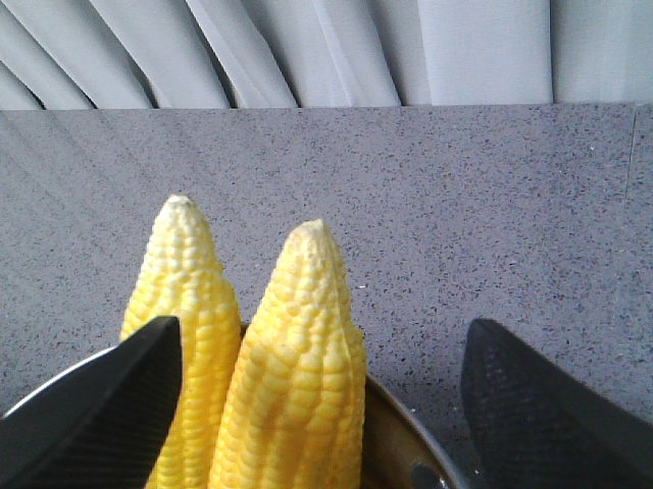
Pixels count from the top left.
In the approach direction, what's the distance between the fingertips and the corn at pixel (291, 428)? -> About 0.008 meters.
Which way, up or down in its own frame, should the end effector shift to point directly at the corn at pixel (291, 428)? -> Down.
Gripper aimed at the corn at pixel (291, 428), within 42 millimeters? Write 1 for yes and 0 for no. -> 1
